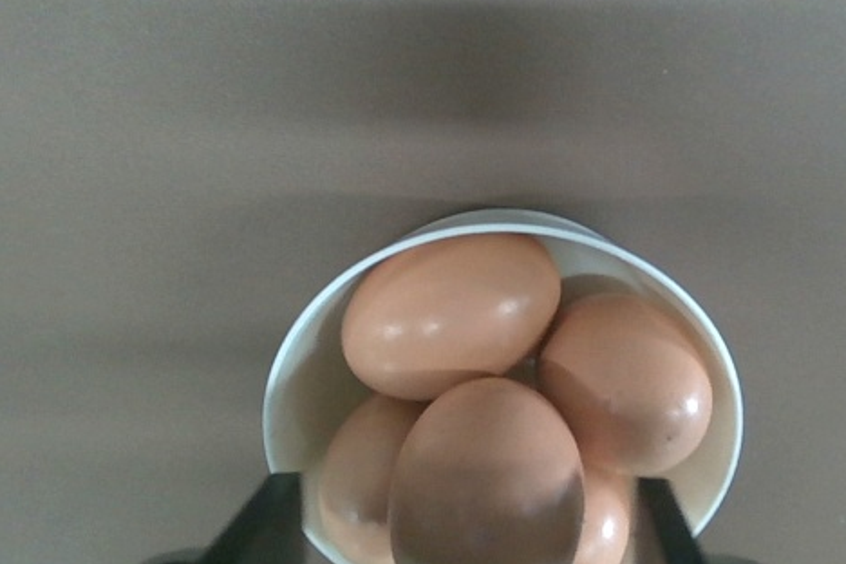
> How far left/right must the TCP travel to sit in line with the bowl @ (302, 373)?
That's 0.04 m left.
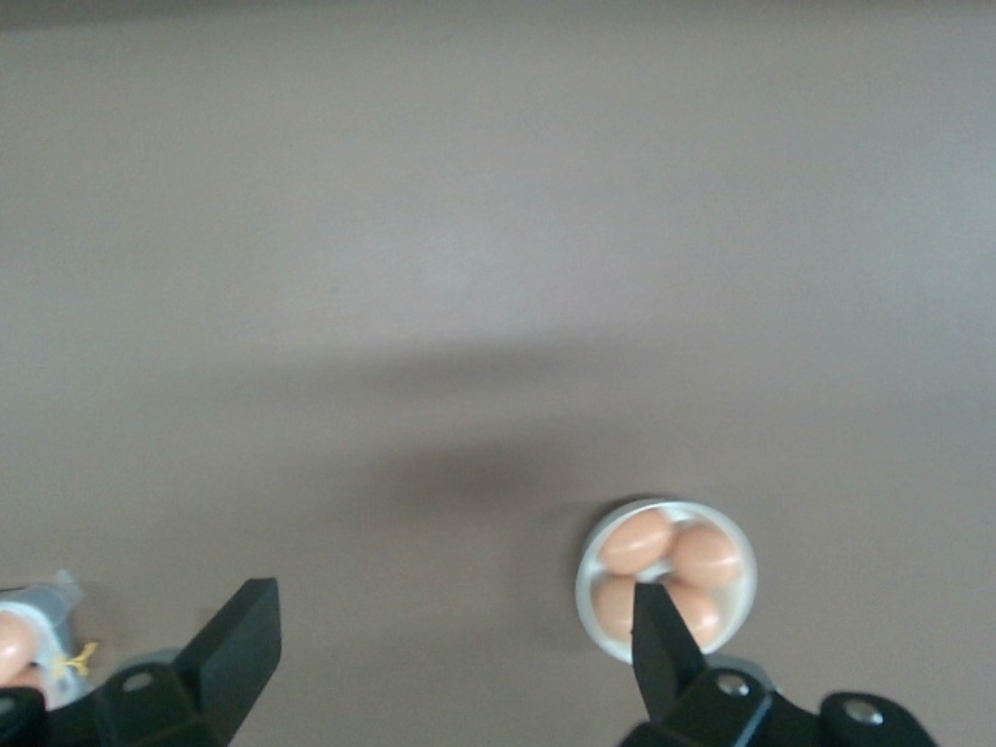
> How far left/right must the TCP travel to sit in line with the box @ (35, 634)?
That's 0.31 m left.
